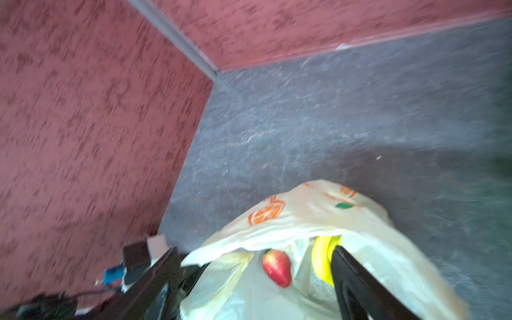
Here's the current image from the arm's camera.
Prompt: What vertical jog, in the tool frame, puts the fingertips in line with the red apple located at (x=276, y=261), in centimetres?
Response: It's 25.9 cm down in the gripper's frame.

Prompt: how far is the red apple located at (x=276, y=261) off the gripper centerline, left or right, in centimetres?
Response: Roughly 5.1 cm right.

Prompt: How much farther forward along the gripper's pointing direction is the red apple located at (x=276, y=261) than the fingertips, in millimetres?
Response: 174 mm more.

